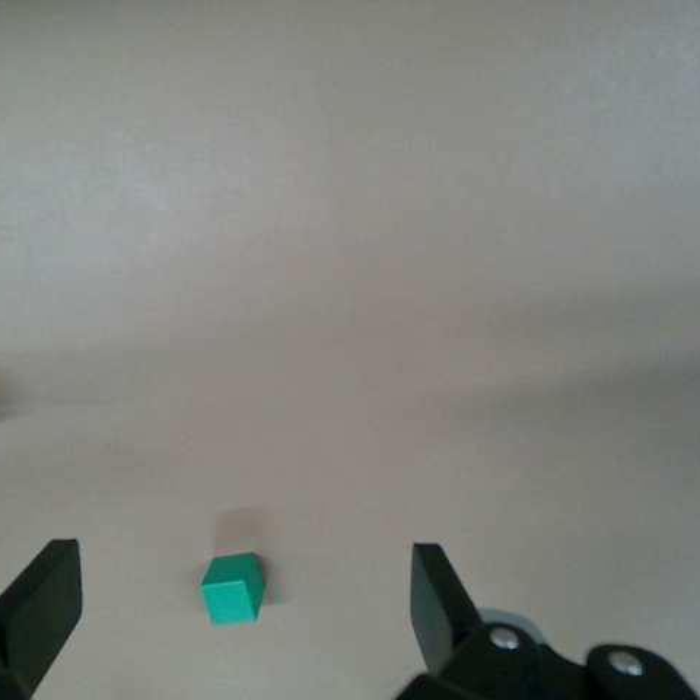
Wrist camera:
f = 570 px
### Verify: width of the green cube seen at column 232, row 584 > 10 cm?
no

### For this image, determine the depth of the green cube seen at column 232, row 584.
56.5 cm

